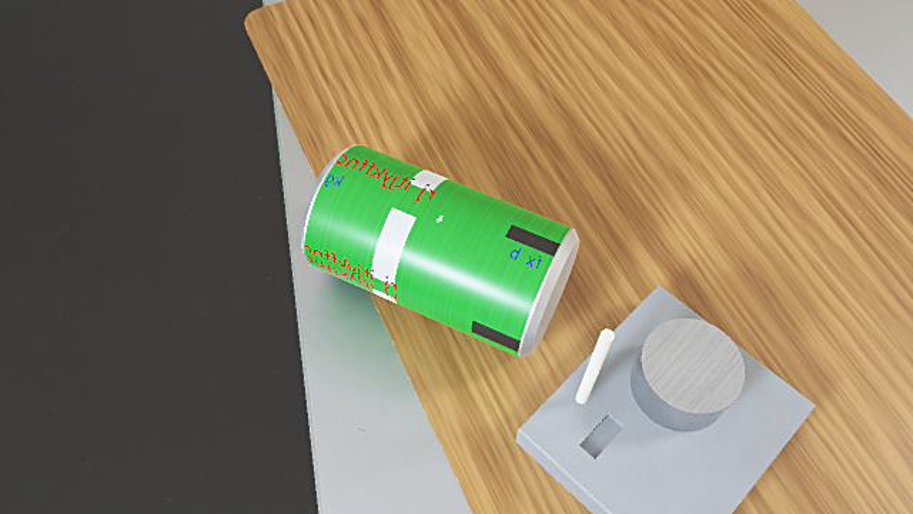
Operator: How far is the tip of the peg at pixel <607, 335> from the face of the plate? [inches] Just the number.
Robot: 3
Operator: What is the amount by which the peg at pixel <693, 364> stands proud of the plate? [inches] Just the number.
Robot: 1
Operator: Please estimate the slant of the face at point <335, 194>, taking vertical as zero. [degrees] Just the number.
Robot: 69
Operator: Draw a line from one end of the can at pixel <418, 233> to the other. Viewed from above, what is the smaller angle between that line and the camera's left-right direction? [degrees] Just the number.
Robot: 26
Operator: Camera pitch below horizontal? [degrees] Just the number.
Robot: 59
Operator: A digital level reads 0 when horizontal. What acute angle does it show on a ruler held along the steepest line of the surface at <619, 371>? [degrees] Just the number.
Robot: 0
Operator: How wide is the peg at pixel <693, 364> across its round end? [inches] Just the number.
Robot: 2
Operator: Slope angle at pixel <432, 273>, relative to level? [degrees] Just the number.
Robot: 49
